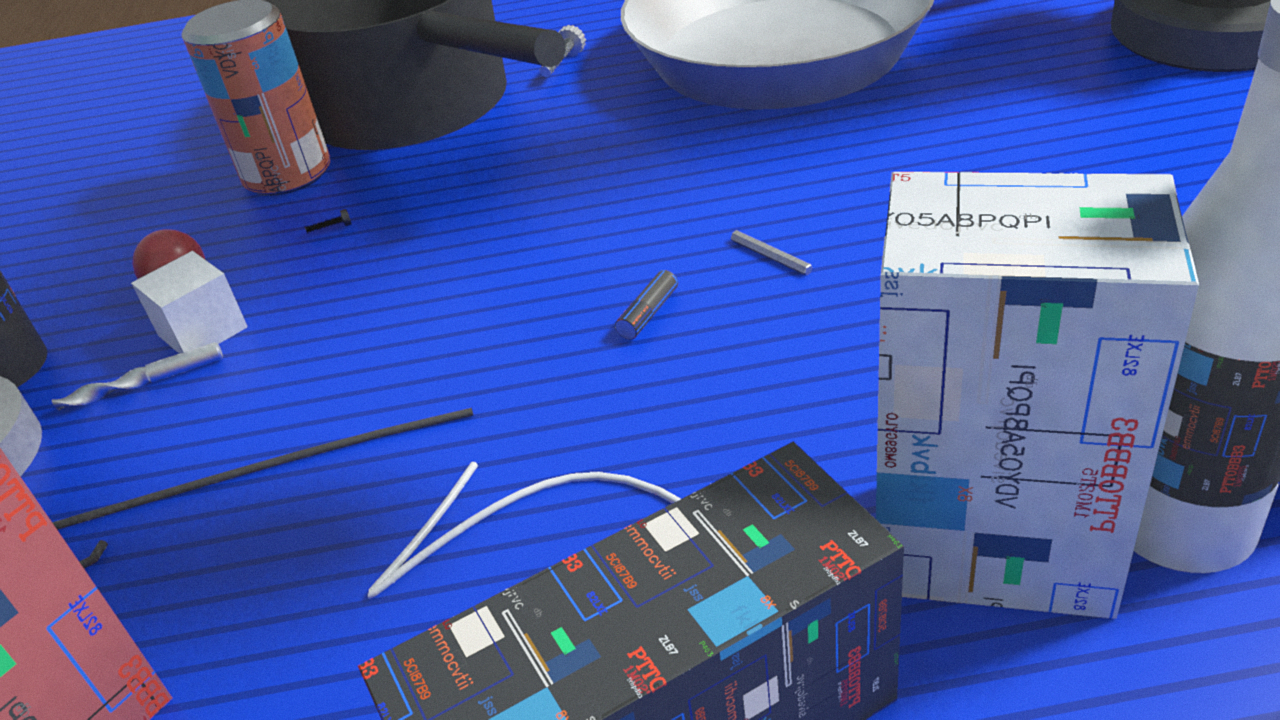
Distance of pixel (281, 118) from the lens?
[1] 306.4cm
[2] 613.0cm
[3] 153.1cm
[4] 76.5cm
[4] 76.5cm
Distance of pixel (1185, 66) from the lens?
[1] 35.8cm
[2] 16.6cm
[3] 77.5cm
[3] 77.5cm
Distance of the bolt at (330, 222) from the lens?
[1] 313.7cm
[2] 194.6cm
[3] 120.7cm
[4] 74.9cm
[4] 74.9cm
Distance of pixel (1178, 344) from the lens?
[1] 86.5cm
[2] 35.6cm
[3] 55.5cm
[2] 35.6cm
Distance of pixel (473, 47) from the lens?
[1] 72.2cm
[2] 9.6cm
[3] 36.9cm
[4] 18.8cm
[1] 72.2cm
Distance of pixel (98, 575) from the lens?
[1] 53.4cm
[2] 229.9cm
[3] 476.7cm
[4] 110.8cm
[1] 53.4cm
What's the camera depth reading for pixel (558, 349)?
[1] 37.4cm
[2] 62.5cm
[2] 62.5cm
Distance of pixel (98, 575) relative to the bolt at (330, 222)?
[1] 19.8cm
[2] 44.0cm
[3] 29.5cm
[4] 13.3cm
[3] 29.5cm
